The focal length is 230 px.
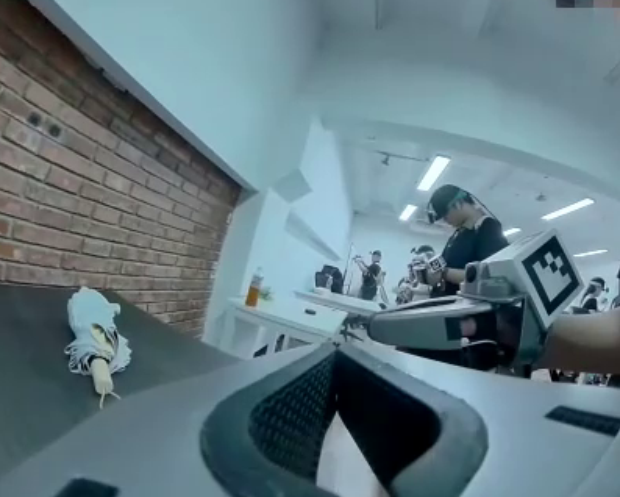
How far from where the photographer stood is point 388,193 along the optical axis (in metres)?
4.500

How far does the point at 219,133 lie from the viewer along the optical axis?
0.997 m

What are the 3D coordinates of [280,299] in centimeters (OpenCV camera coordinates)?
(-21.6, 36.7, 168.8)

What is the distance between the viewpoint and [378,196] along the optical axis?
468.1 cm

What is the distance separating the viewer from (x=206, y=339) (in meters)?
1.439

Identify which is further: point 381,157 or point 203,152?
point 381,157

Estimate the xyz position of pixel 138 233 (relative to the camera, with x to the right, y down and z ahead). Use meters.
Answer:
(-0.713, -0.050, 0.876)

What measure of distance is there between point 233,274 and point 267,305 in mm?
289

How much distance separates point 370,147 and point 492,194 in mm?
2433

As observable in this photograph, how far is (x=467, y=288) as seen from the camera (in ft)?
0.725

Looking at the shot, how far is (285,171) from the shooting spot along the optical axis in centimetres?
146.5

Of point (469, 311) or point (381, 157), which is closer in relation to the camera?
point (469, 311)

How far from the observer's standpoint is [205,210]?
4.103 feet

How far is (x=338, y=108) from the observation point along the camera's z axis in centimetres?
154.7

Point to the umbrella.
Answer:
(94, 333)

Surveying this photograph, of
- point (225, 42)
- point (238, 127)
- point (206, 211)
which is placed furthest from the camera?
point (206, 211)

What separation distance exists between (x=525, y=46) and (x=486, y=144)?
1.418m

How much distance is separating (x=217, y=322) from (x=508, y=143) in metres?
2.340
